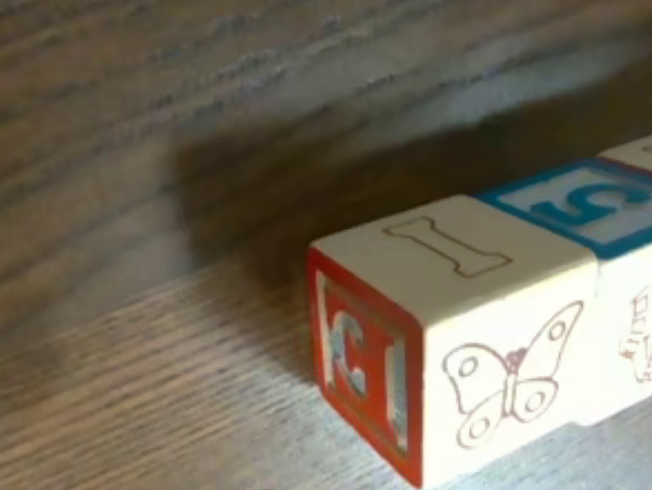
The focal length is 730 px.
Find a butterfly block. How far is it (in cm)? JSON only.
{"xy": [452, 292], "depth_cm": 9.5}
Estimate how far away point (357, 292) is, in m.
0.102
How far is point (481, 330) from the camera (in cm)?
9.4
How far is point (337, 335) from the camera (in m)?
0.111
